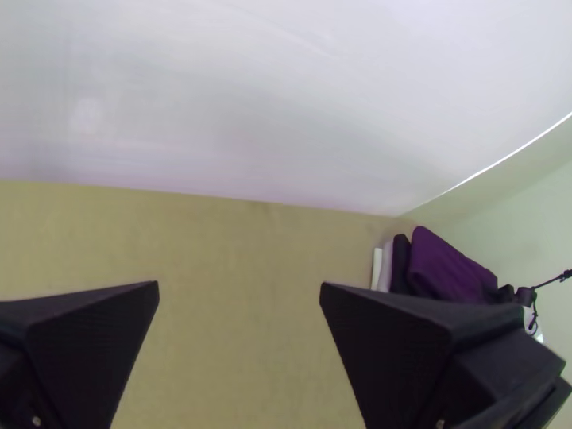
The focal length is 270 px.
> What's the depth of the surface at [255, 164] in this frame?
0.580 metres
> What's the range from the camera to the surface at [150, 394]?
0.244 metres
> Guess how far the surface at [25, 124] is from the lens.
0.273 metres
> What is the distance between the camera and the surface at [347, 355]?
0.088 metres
> Compute the norm of the vector from the surface at [25, 124] to the surface at [255, 164].
0.466 metres
> Is the surface at [308, 34] located more distant from the camera compared to the surface at [440, 86]? Answer yes or no.
no
> Looking at this photo, what's the depth of the surface at [212, 247]?
0.376 metres
> So how far is the surface at [347, 355] from the surface at [150, 394]?
0.288 metres
